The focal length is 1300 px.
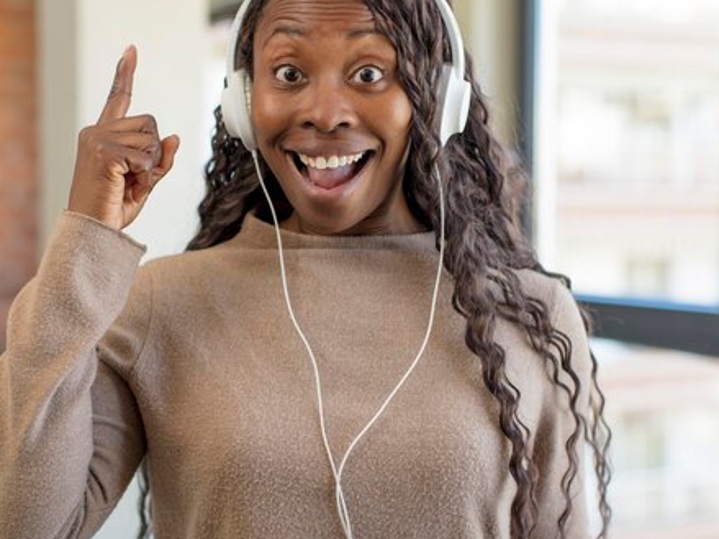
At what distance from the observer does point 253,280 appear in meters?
1.30

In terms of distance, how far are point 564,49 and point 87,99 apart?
176 centimetres

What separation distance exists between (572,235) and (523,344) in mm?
3147

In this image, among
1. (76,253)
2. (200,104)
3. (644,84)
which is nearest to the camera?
(76,253)

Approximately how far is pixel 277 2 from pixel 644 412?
4151 mm

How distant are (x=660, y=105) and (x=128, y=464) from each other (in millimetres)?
3757

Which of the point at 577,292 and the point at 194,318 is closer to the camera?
the point at 194,318

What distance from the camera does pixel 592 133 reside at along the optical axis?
456cm

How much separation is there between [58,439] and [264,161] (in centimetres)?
39

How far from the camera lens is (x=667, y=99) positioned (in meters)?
4.66

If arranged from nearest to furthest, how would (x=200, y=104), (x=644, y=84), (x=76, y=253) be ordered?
(x=76, y=253)
(x=200, y=104)
(x=644, y=84)

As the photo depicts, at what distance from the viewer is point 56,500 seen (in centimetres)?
112

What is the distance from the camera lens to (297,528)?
3.83ft

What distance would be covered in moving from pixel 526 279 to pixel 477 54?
204 centimetres

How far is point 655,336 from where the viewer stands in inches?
119

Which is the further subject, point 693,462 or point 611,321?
point 693,462

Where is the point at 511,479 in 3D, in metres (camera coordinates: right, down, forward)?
(0.14, 0.20, 1.24)

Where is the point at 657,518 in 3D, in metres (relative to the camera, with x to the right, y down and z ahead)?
(1.11, 0.93, 4.88)

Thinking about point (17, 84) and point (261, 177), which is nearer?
point (261, 177)

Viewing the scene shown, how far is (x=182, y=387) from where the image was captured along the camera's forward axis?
1.22 meters

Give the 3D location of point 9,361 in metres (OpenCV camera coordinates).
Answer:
(-0.30, 0.08, 1.11)

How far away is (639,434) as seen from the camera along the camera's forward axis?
17.1 ft

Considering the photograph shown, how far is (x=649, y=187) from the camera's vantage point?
496 centimetres
